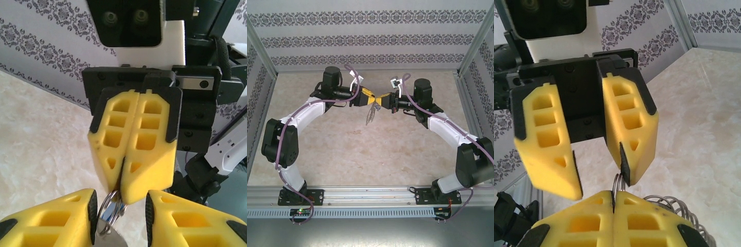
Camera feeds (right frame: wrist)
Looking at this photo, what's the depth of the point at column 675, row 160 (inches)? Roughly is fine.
17 inches
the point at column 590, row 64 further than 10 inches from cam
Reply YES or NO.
NO
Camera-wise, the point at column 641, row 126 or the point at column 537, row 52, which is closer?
The point at column 641, row 126
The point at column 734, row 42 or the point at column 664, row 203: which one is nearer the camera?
The point at column 664, row 203
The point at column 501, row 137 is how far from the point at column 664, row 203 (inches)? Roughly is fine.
24 inches
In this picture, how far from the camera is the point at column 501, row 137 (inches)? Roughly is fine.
28 inches
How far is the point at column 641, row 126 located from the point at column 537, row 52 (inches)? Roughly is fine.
3 inches
